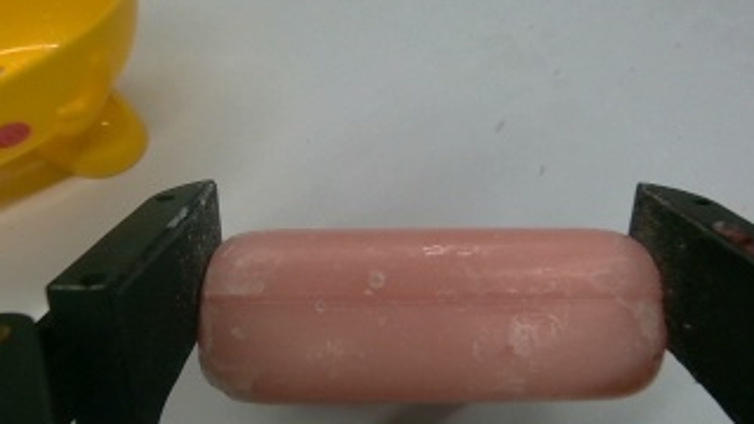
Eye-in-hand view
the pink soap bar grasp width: 2.6 centimeters
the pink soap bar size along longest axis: 7.1 centimeters
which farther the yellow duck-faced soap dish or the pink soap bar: the yellow duck-faced soap dish
